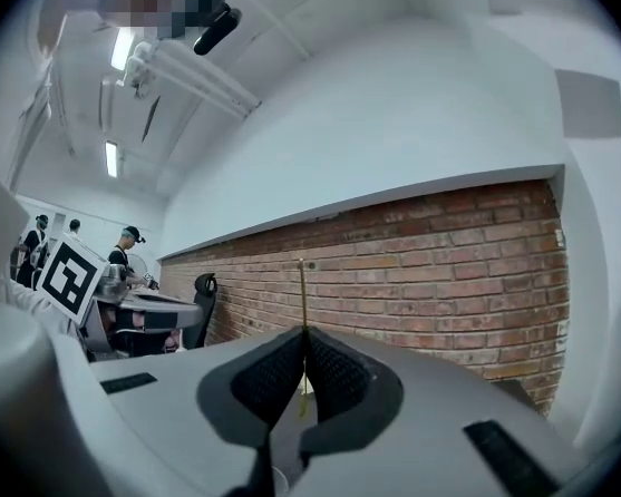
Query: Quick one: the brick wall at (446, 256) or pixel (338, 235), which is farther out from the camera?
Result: Pixel (338, 235)
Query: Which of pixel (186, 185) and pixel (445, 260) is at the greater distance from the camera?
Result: Pixel (186, 185)
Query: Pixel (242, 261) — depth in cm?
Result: 114.5 cm
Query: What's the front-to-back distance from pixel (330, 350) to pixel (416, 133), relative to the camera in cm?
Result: 39.4 cm
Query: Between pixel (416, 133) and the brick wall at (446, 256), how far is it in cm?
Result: 45.7 cm
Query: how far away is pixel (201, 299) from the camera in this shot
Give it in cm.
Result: 113.3 cm
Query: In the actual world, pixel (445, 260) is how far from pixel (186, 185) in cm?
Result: 322.0 cm
